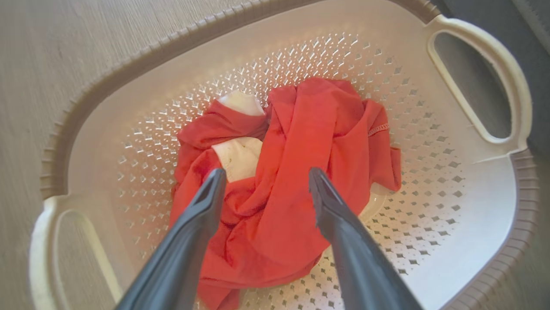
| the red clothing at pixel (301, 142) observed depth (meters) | 0.186 |
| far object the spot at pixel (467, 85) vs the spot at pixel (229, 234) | spot at pixel (467, 85) |
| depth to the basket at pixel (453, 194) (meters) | 0.184 |
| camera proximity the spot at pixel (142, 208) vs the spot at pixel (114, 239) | spot at pixel (114, 239) |
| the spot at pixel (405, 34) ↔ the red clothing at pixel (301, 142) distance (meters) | 0.119 |
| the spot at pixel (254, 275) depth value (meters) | 0.191 |
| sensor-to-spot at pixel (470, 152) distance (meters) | 0.164 |
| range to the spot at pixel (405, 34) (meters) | 0.163 |
